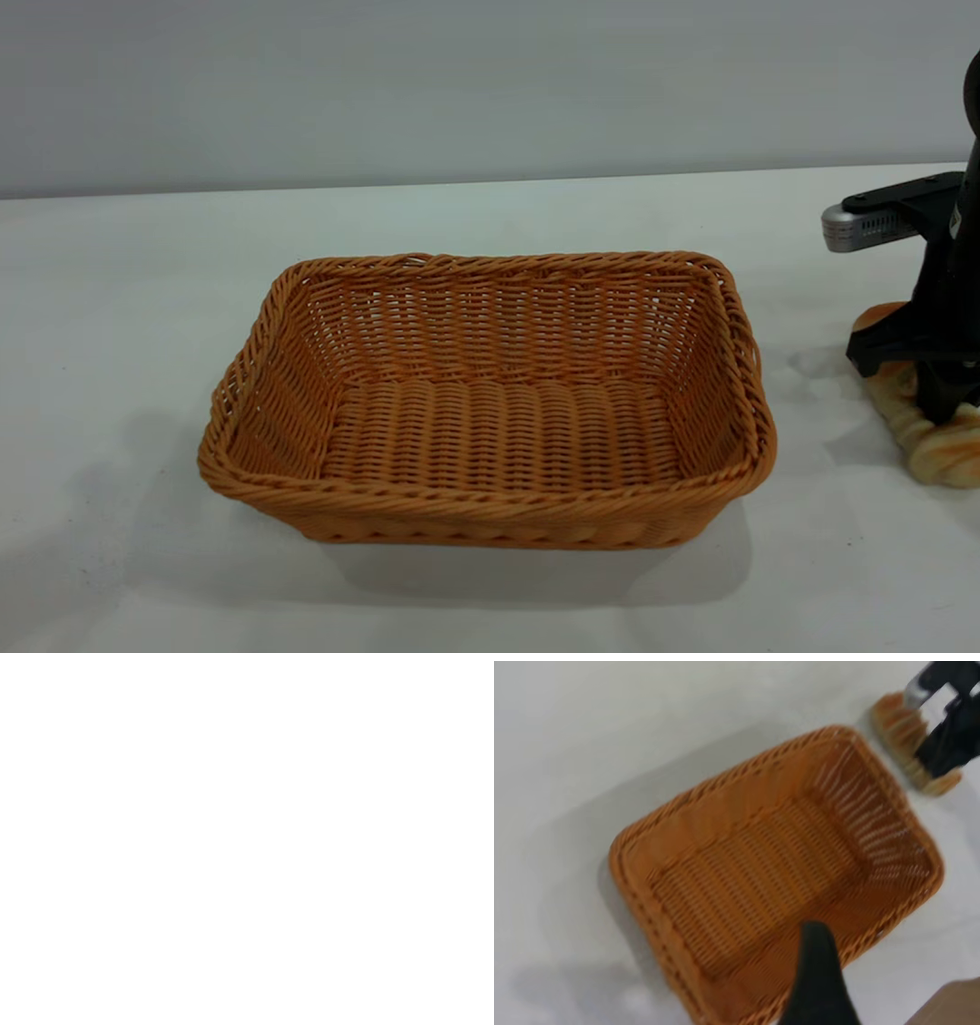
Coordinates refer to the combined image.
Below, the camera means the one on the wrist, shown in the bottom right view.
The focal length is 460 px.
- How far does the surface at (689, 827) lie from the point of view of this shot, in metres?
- 0.446 m.
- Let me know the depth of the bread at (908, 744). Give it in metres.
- 0.576 m.
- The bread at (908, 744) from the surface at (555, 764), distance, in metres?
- 0.409 m.
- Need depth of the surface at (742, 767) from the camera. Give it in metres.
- 0.435 m.
